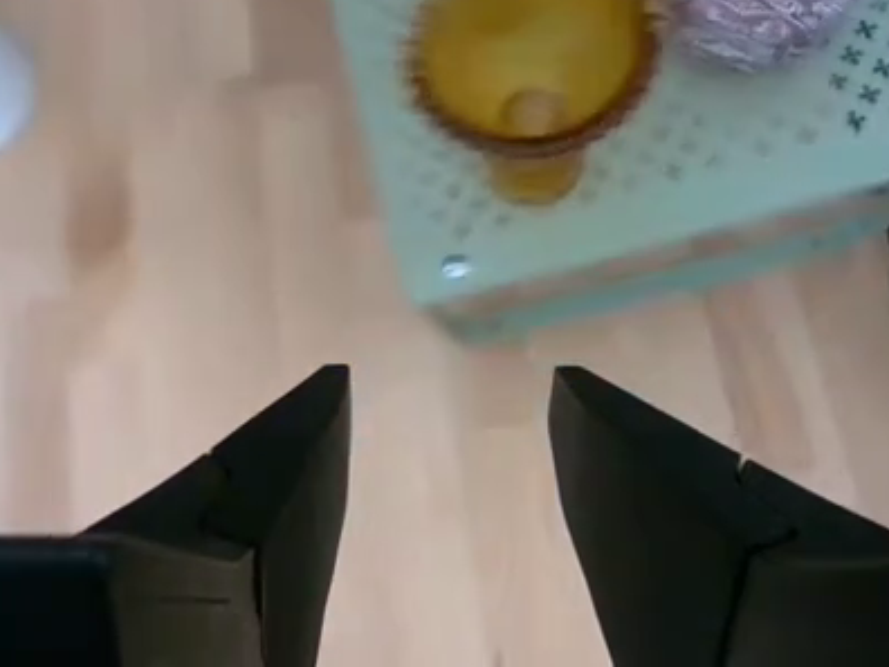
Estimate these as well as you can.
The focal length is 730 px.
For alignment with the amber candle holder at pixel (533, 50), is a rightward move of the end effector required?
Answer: Yes.
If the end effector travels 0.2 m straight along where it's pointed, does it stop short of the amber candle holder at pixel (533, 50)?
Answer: No.
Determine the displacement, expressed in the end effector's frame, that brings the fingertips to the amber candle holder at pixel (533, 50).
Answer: Right by 0.031 m, up by 0.044 m, forward by 0.112 m.
